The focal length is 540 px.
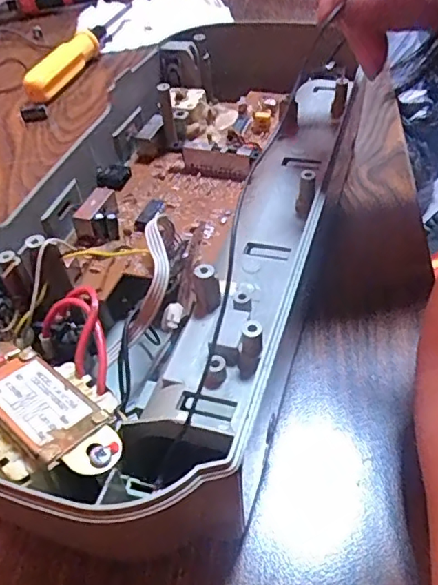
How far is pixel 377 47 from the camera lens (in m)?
0.19

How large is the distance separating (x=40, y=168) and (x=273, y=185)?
0.551 feet

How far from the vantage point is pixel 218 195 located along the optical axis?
0.26 meters

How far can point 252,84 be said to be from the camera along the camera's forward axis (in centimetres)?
32.5

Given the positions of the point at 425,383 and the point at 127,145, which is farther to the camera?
the point at 127,145

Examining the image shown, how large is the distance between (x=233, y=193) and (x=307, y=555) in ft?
0.54

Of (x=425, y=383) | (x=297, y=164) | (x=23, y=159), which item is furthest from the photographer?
(x=23, y=159)

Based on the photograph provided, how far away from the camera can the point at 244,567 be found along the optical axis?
0.514 ft

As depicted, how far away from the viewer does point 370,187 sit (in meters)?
0.29

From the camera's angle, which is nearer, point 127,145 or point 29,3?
point 127,145

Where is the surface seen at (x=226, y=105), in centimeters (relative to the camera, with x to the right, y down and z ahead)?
(0.4, -10.7, 31.7)

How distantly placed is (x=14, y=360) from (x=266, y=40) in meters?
0.24

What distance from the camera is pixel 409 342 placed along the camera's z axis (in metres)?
0.22

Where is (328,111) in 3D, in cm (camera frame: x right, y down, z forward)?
(5.4, -9.0, 27.3)

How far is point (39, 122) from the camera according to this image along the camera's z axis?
373mm

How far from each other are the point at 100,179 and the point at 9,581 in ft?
0.59

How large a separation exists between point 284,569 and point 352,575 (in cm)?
2.0

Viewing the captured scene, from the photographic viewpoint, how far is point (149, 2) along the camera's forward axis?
508 millimetres

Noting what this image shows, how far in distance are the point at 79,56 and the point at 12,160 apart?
0.411ft

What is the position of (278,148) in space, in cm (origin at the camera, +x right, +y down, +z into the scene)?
(2.8, -6.7, 25.7)

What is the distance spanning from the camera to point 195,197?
0.26 meters

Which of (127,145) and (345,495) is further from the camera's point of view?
(127,145)

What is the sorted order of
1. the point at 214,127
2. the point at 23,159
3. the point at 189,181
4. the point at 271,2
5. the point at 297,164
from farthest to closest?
the point at 271,2 → the point at 23,159 → the point at 214,127 → the point at 189,181 → the point at 297,164
